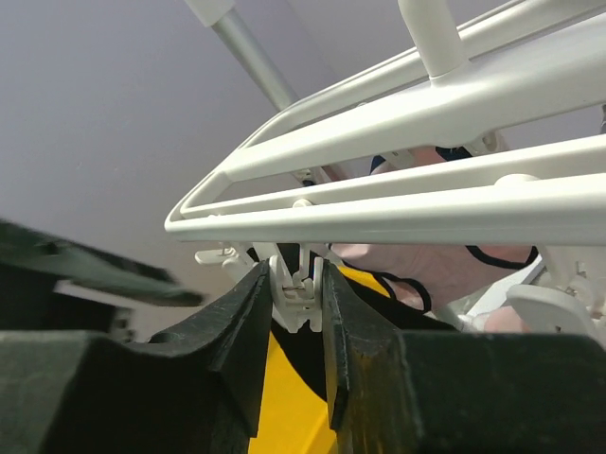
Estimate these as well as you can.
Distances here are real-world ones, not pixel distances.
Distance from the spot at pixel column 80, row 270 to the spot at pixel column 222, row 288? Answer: approx. 59.8 cm
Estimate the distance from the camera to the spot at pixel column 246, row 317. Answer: approx. 9.4 cm
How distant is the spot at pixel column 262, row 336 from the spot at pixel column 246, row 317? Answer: approx. 2.9 cm
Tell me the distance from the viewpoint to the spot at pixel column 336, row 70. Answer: approx. 73.2 cm
